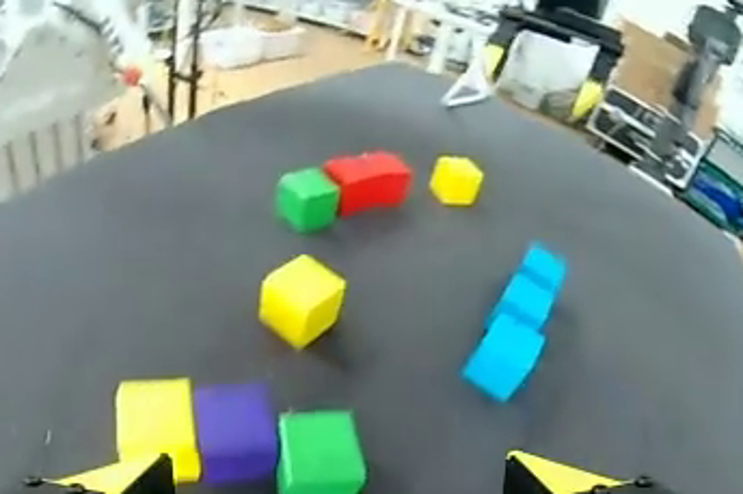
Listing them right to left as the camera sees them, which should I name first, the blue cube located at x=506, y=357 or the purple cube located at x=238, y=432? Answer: the blue cube
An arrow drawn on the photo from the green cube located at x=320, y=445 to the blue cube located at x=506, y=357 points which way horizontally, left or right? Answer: right
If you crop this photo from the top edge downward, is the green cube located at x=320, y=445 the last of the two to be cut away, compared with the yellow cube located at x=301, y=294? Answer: yes
